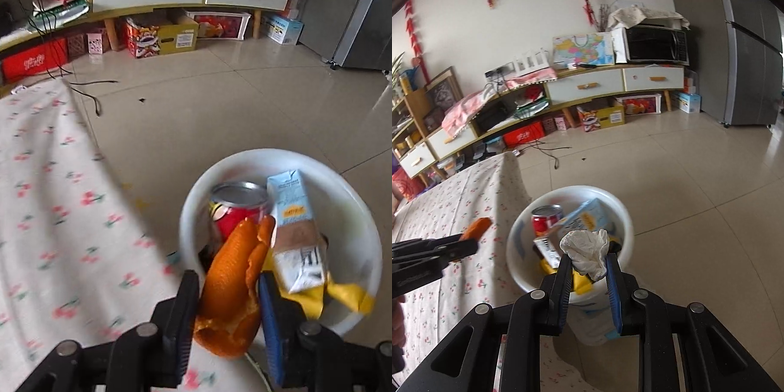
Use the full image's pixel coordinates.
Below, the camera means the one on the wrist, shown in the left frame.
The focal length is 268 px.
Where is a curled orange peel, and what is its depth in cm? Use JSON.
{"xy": [231, 287], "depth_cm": 10.8}
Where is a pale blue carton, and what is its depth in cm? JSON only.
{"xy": [294, 226], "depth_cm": 20.7}
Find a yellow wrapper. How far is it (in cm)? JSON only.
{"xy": [348, 298], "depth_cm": 19.8}
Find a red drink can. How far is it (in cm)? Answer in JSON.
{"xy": [236, 211], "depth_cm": 22.0}
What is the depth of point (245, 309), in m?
0.106
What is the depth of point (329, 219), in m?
0.294
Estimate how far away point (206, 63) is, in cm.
95.8
